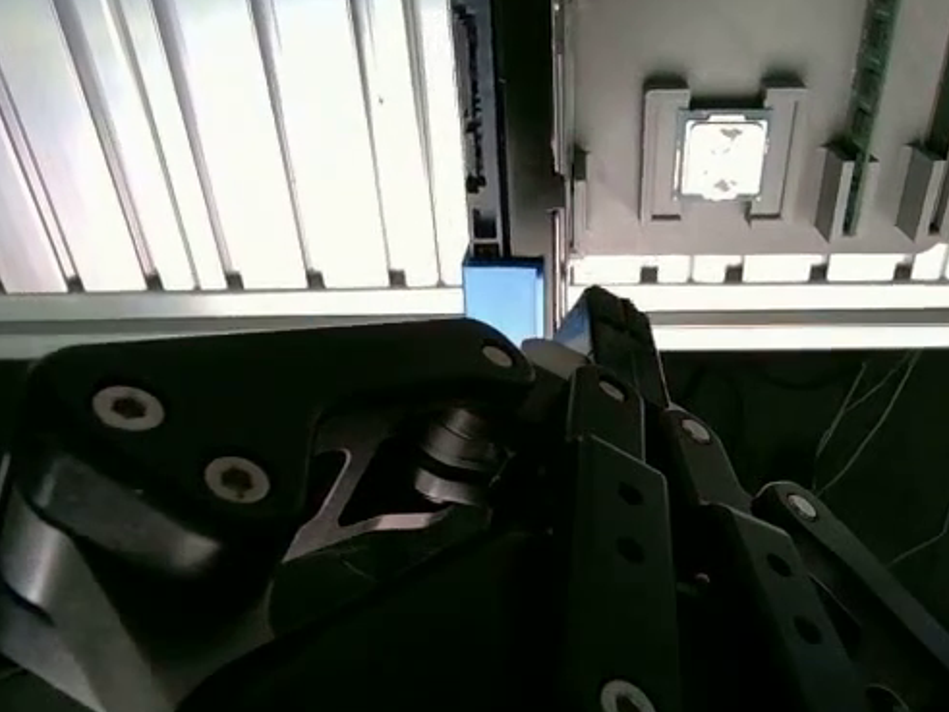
Q1. How far off is the processor chip from whoever took this picture (meters)?
A1. 0.31m

Q2. The processor chip: how wide (meters)?
A2. 0.03m

